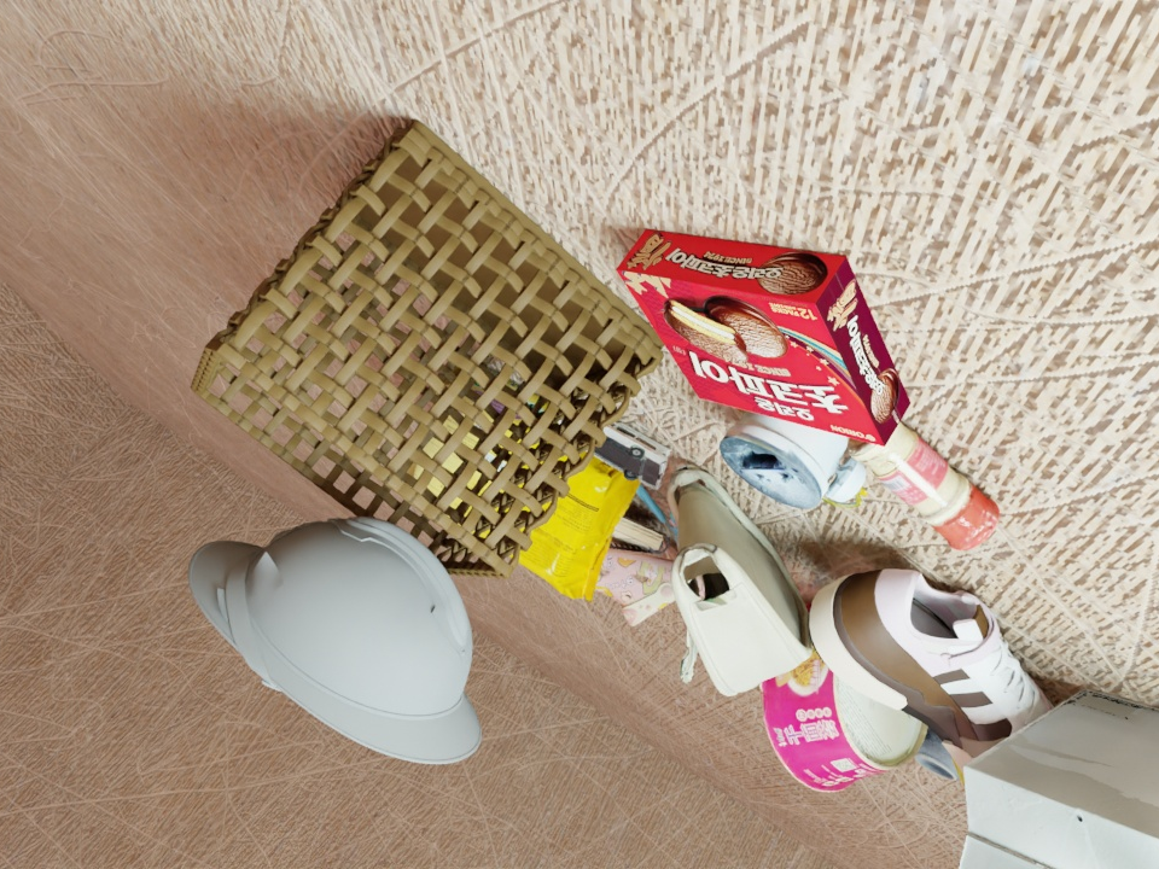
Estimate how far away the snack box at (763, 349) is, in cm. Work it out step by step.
Opposite edges: (626, 288), (891, 358)
Physical span ≈ 17.3 cm
Span in the image = sqrt((891 - 626)^2 + (358 - 288)^2) = 274 px
Focal length ≈ 1110 px
Distance from the camera = focal length * physical span / span in the image = 1110 * 17.3 / 274 = 70.1 cm
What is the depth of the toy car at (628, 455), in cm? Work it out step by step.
Opposite edges: (603, 430), (667, 467)
Physical span ≈ 6.9 cm
Span in the image = sqrt((667 - 603)^2 + (467 - 430)^2) = 74 px
Distance from the camera = focal length * physical span / span in the image = 1110 * 6.9 / 74 = 103.5 cm
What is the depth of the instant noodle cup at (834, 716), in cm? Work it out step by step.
Opposite edges: (762, 683), (894, 768)
Physical span ≈ 14.7 cm
Span in the image = sqrt((894 - 762)^2 + (768 - 683)^2) = 157 px
Distance from the camera = focal length * physical span / span in the image = 1110 * 14.7 / 157 = 103.9 cm
